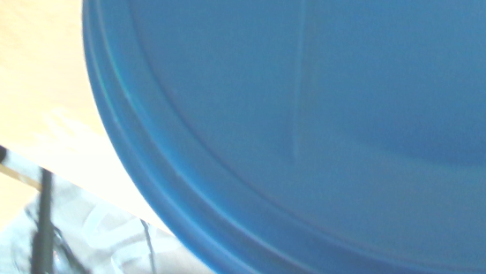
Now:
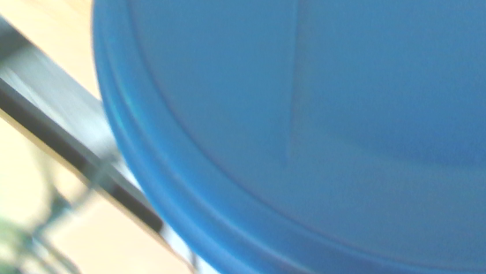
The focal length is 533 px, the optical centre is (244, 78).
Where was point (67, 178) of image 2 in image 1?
out of view
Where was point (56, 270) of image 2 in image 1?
out of view
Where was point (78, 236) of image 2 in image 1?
out of view
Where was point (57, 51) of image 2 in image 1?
out of view
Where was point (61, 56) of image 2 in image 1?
out of view
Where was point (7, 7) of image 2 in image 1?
out of view
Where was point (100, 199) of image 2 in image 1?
out of view
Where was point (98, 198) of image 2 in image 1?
out of view
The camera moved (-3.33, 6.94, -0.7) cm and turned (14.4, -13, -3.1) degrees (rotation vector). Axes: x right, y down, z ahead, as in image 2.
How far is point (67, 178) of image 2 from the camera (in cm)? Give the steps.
In image 1: out of view, so can't triangulate
Depth by eye ≈ 53.2 cm
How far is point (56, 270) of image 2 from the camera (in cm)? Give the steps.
In image 1: out of view, so can't triangulate
Depth by eye ≈ 56.2 cm
